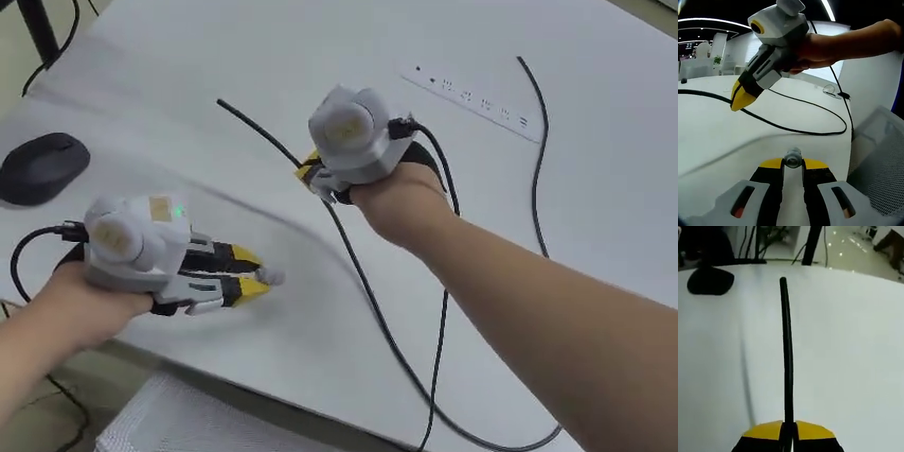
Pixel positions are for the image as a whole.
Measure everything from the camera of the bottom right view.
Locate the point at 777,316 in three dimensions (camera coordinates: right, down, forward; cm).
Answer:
(-2.3, -3.7, 27.5)

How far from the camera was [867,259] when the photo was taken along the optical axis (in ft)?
7.98

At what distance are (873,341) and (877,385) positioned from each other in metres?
0.09

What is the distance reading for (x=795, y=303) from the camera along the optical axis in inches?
11.89

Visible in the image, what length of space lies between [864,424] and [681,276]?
0.45m

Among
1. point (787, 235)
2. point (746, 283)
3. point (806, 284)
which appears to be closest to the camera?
point (746, 283)

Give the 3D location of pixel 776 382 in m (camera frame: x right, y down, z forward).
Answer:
(-0.019, 0.057, 0.212)

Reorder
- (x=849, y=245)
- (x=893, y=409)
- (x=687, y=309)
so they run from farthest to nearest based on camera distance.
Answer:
(x=849, y=245) → (x=687, y=309) → (x=893, y=409)

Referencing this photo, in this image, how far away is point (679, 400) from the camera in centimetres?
16.7

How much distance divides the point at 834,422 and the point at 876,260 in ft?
10.45

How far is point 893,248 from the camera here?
2436mm

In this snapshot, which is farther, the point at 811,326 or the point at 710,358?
the point at 811,326

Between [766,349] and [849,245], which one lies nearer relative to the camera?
[766,349]

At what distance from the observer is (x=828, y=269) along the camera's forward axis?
404mm

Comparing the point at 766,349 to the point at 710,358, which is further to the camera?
the point at 766,349

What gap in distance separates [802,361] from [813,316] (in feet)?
0.32

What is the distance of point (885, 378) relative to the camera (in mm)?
249

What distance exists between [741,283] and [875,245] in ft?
11.88

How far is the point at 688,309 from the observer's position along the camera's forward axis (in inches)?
9.73

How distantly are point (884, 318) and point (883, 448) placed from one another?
28.0 cm

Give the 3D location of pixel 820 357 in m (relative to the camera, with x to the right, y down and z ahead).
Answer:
(0.044, 0.028, 0.247)

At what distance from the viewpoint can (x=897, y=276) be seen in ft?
7.67

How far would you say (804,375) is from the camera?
0.23m
